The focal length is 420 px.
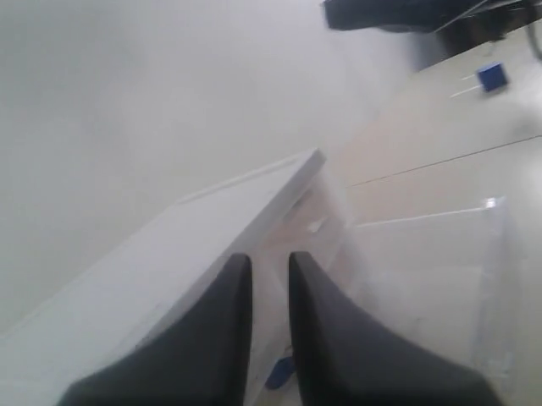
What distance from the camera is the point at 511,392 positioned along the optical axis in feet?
1.168

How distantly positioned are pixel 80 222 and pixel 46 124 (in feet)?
0.463

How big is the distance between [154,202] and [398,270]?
1.253 ft

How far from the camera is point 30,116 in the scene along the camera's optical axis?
0.560m

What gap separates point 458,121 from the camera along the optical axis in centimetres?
102.7

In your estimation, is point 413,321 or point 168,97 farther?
point 168,97

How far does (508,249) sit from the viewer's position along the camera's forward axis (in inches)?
20.64

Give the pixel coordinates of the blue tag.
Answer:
[279,372]

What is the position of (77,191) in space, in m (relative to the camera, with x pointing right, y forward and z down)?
(-0.267, 0.583, 0.010)

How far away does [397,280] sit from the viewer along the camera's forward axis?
22.32 inches

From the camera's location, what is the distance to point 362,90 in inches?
53.78

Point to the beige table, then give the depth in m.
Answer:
(440, 161), 0.861 m

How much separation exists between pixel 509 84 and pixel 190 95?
0.849 meters

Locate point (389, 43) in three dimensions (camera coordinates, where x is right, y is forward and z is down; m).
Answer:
(0.473, 1.648, -0.553)

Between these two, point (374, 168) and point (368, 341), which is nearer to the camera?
point (368, 341)

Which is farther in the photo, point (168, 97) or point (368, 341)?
point (168, 97)

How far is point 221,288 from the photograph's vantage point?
3.61 inches

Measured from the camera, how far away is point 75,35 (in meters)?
0.630

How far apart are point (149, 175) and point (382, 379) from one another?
25.63 inches
